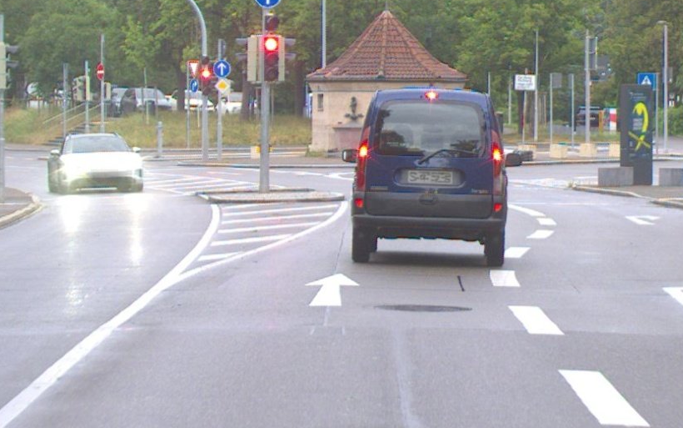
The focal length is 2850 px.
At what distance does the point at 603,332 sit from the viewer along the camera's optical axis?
20.0 meters

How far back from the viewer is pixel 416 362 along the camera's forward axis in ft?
56.5

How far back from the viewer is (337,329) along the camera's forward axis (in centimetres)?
1979

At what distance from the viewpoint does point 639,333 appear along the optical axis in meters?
19.9

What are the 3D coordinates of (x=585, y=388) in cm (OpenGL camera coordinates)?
(137, -96, -1593)

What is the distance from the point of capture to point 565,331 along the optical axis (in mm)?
20003

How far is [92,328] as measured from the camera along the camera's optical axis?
65.6ft

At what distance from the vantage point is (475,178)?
28.8 m

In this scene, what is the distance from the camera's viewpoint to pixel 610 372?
16.8 m

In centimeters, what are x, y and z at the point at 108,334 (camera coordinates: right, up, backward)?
(-154, -80, -1901)

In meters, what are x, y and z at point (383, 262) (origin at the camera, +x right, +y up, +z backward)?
(0.42, -0.48, -28.47)

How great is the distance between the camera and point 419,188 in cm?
2909
